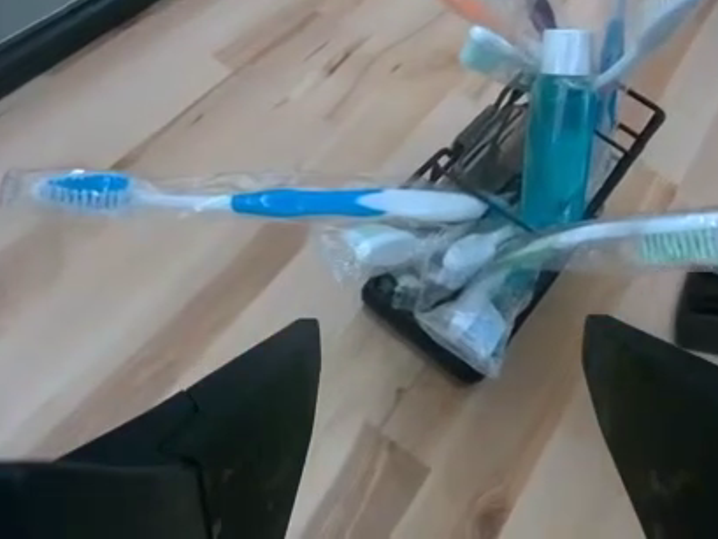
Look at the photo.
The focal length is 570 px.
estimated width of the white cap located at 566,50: 22 millimetres.
